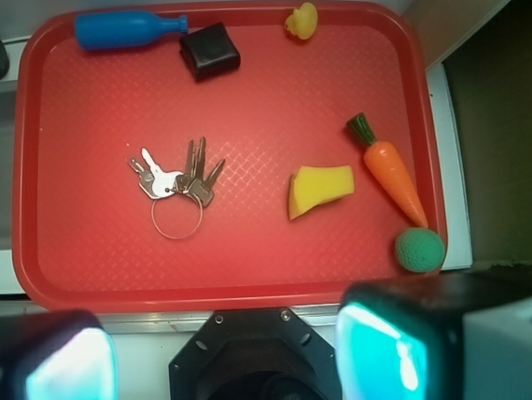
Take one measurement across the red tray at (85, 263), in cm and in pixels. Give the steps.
Real span ≈ 40.5 cm
Opposite edges: (14, 161), (435, 150)
Span in the image = √((435 - 14)² + (161 - 150)²) = 421 px
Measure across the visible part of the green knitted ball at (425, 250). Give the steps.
Real span ≈ 4.1 cm
Opposite edges: (395, 250), (444, 250)
Span in the image = 444 - 395 = 49 px
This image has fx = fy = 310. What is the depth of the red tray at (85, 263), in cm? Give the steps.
Distance = focal length · real span / span in the image = 310 · 40.5 / 421 = 29.8 cm
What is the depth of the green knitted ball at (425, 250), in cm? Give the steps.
Distance = focal length · real span / span in the image = 310 · 4.1 / 49 = 25.9 cm
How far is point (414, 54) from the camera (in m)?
0.30
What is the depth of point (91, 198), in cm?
29.2
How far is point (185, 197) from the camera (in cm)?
29.3
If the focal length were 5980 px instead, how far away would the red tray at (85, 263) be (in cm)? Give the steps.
Distance = focal length · real span / span in the image = 5980 · 40.5 / 421 = 575.3 cm
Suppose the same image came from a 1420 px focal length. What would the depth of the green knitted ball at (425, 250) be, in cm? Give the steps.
Distance = focal length · real span / span in the image = 1420 · 4.1 / 49 = 118.8 cm
